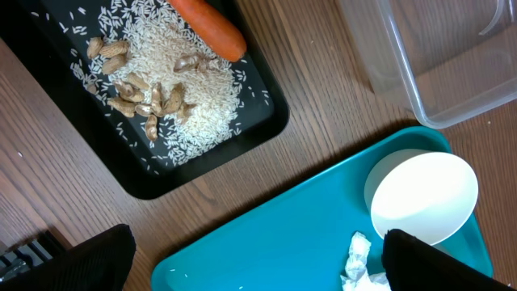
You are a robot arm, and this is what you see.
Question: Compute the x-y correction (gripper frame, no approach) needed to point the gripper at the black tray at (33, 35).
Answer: left 8 inches, up 2 inches

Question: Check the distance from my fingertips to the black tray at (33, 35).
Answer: approx. 11 inches

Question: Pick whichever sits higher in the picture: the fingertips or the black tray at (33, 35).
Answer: the black tray at (33, 35)

